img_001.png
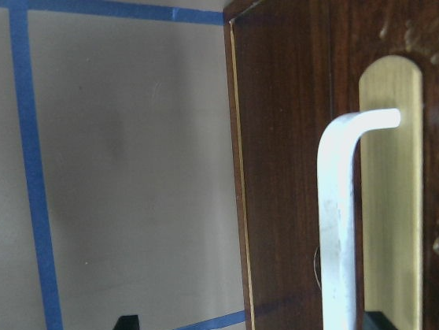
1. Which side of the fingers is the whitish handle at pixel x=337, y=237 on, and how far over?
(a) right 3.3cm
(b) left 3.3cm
a
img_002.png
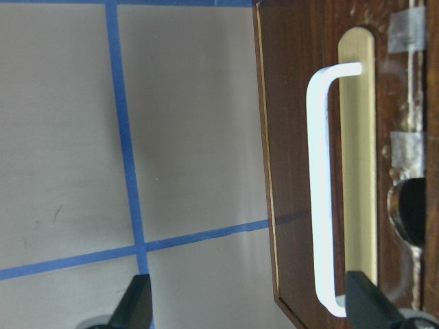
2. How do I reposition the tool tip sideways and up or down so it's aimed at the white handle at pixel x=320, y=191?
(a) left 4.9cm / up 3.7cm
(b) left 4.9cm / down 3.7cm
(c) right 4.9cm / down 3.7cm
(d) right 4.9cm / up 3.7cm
d
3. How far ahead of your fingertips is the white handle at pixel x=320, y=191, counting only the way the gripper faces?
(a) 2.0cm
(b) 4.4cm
b
